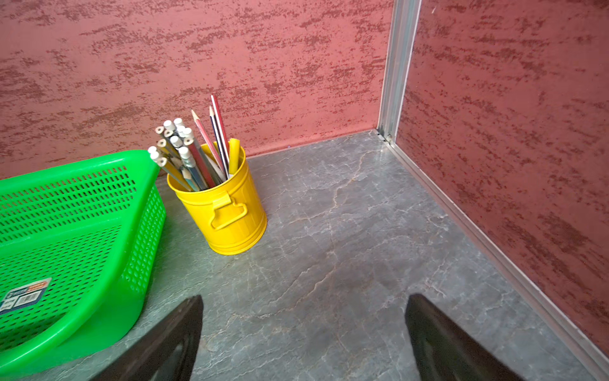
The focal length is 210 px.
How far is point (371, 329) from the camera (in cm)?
22.0
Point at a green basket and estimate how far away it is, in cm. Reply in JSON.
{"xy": [83, 212], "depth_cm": 35.1}
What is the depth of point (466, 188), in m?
0.346
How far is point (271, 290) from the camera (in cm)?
25.8
